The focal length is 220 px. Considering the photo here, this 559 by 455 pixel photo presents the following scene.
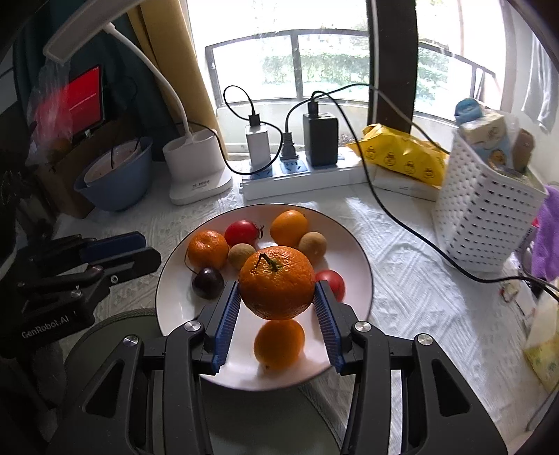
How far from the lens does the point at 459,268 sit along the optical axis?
15.5 centimetres

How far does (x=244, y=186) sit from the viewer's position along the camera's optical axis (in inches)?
10.72

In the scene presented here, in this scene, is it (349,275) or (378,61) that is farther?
(378,61)

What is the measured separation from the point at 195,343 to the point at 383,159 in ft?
0.937

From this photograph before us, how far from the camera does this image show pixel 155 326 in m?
0.164

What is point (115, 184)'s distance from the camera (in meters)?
0.249

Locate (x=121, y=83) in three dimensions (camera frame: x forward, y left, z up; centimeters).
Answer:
(30.7, 35.4, 32.9)

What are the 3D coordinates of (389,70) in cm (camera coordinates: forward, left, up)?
(22.3, -16.7, 23.4)

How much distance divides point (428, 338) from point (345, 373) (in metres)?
0.037

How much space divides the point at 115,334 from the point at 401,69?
0.496 m

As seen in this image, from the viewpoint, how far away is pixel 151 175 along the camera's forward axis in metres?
0.326

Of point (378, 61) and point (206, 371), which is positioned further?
point (378, 61)

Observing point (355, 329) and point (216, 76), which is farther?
point (216, 76)

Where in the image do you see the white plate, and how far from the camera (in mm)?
(360, 259), 166 mm

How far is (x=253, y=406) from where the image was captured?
11.4 cm

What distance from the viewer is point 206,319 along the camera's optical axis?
0.083 metres

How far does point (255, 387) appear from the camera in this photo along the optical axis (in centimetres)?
10.3

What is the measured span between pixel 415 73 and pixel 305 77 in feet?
5.149
